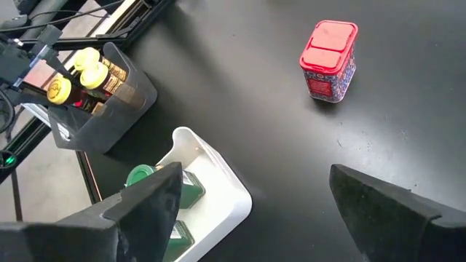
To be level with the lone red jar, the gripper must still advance eighteen centimetres.
